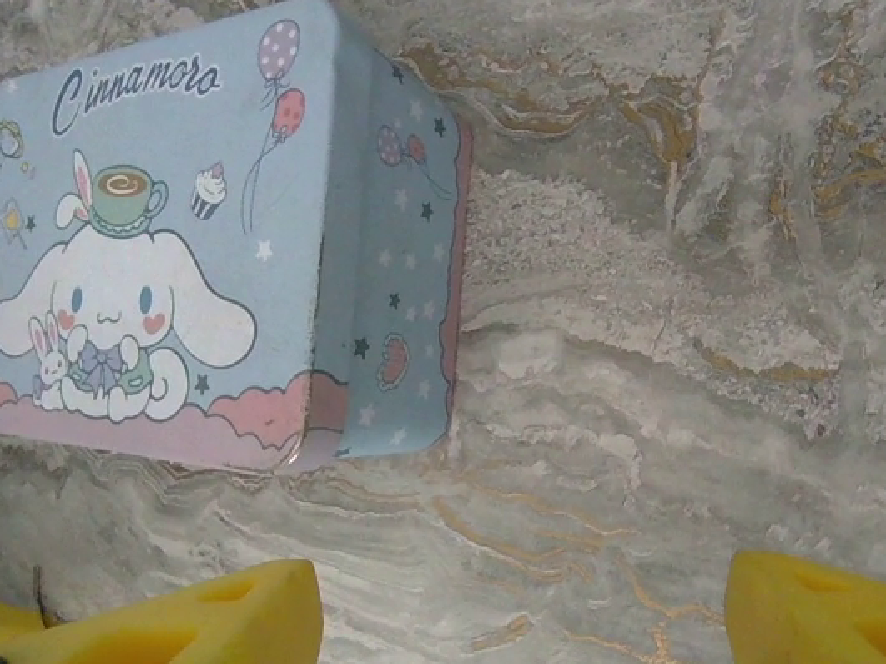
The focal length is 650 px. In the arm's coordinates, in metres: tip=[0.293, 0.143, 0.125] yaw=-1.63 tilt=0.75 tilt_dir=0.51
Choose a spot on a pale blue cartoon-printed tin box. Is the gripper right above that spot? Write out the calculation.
Pale blue cartoon-printed tin box: pixel (222, 206)
Spot straight below the gripper: (691, 514)
Offset right in the image ≈ -0.107 m
Offset up in the image ≈ 0.089 m
Image right, in the arm's axes = (cos(yaw), sin(yaw)) = (cos(-1.63), sin(-1.63)) = (-0.059, -0.998)
Image up, in the arm's axes = (-sin(yaw), cos(yaw)) = (0.998, -0.059)
Move = offset right * image right + offset up * image up = -0.107 * (-0.059, -0.998) + 0.089 * (0.998, -0.059) = (0.095, 0.102) m
Goal = tip + move = (0.293, 0.143) + (0.095, 0.102) = (0.388, 0.245) m
Length of the move = sqrt(0.095^2 + 0.102^2) = 0.139 m
Lined up (within 0.02 m)? 0.139 >= 0.02, so no
